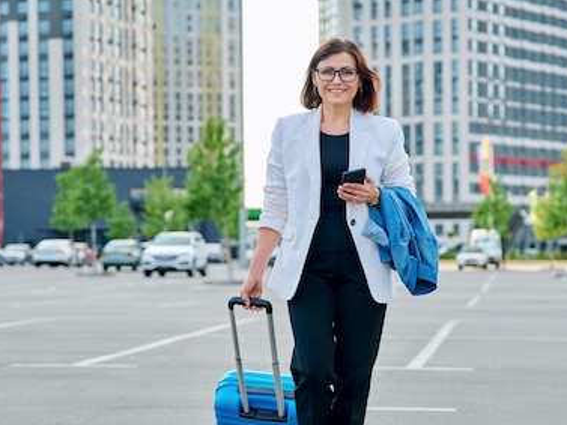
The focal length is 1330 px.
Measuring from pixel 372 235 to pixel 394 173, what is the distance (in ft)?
1.21

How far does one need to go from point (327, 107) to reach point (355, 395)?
1160 mm

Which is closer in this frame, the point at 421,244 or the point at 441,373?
the point at 421,244

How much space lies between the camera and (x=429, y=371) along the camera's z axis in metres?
11.9

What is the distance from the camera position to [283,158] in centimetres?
529

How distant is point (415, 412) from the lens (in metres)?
8.86

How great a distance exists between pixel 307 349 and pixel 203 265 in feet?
154

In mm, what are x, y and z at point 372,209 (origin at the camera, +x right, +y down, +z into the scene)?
(344, -12, 5171)

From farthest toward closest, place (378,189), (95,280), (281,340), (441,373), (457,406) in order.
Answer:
(95,280), (281,340), (441,373), (457,406), (378,189)

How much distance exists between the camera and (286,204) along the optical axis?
17.5ft

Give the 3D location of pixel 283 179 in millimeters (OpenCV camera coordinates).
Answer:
(0, -132, 5327)

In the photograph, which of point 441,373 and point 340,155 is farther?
point 441,373

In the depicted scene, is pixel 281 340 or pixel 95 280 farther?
pixel 95 280

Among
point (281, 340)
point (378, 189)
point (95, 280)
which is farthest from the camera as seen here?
point (95, 280)

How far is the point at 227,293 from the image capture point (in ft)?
112

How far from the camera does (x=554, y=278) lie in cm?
5179

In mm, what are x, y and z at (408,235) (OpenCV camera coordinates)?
(483, 87, 5149)

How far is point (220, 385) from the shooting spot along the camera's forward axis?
570cm

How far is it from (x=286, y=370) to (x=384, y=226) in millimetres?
7351

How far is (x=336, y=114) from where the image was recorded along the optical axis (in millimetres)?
5355

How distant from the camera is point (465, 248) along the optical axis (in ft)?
246

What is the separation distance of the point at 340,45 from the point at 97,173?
66.4 meters

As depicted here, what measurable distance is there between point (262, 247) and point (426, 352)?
9320 millimetres
